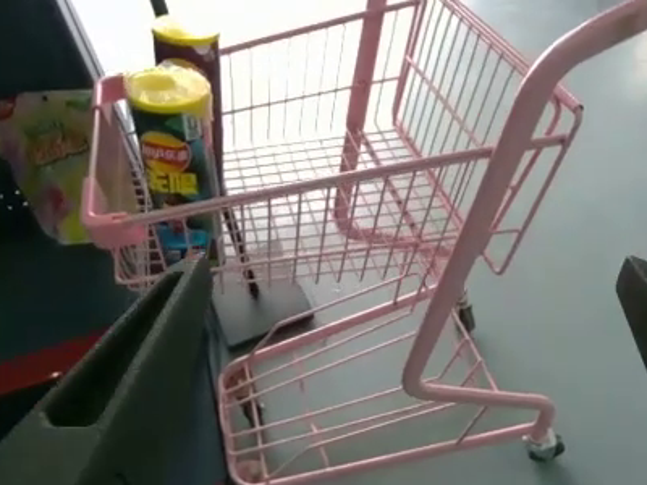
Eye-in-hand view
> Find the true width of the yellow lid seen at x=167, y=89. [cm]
6.7 cm
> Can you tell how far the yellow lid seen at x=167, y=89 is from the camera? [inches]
17.2 in
